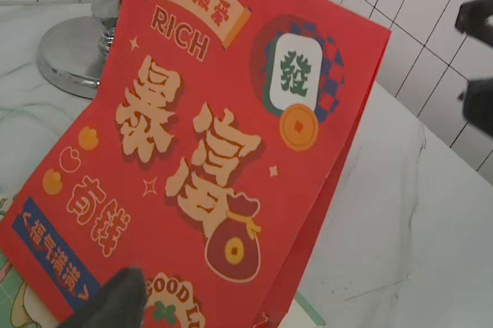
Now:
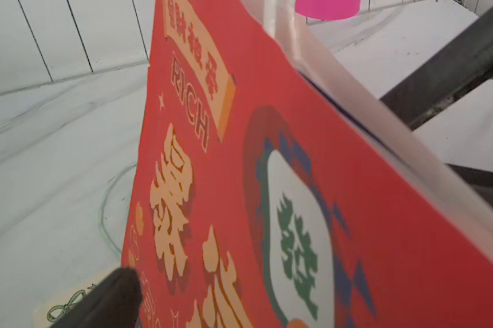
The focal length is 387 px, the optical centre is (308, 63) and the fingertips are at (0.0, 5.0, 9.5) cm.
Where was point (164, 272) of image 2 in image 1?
[135, 160]
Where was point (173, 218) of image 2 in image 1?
[152, 118]
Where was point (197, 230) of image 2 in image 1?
[186, 113]
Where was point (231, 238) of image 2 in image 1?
[230, 99]
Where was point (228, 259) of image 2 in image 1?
[225, 113]
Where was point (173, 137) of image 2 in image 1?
[152, 64]
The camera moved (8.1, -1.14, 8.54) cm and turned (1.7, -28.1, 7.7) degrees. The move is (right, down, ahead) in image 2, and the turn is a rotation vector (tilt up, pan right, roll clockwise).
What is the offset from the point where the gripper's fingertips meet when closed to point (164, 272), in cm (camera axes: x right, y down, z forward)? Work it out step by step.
Same point in image 1: (135, 160)
Lens distortion: small
With the camera's turn undone = (135, 160) rotated by (-1.7, 28.1, -7.7) degrees = (348, 173)
Disparity in x = 348 - 164 = 184 px
Pixels from centre = 348 - 308 = 40 px
Depth = (focal length * move right - pixels from centre * move ahead) / disparity = (387 * 8.1 - 40 * 8.54) / 184 = (3134.7 - 341.6) / 184 = 2793.1 / 184 = 15.2 cm
Right of the camera ~ -5.7 cm
Down from the camera ~ 7.7 cm
From the fingertips = (right, down, depth) - fingertips = (-5.7, 7.7, 15.2) - (0.0, 5.0, 9.5) = (-5.7, 2.7, 5.7) cm
Would the fingertips close on that exact spot? no
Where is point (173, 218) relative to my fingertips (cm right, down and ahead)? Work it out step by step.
Same point in image 1: (152, 118)
Lens distortion: small
With the camera's turn undone = (152, 118) rotated by (-1.7, 28.1, -7.7) degrees = (358, 133)
Disparity in x = 358 - 173 = 185 px
Pixels from centre = 358 - 308 = 50 px
Depth = (focal length * move right - pixels from centre * move ahead) / disparity = (387 * 8.1 - 50 * 8.54) / 185 = (3134.7 - 427) / 185 = 2707.7 / 185 = 14.6 cm
Right of the camera ~ -5.1 cm
Down from the camera ~ 5.5 cm
From the fingertips = (right, down, depth) - fingertips = (-5.1, 5.5, 14.6) - (0.0, 5.0, 9.5) = (-5.1, 0.5, 5.1) cm
Would the fingertips close on that exact spot? no
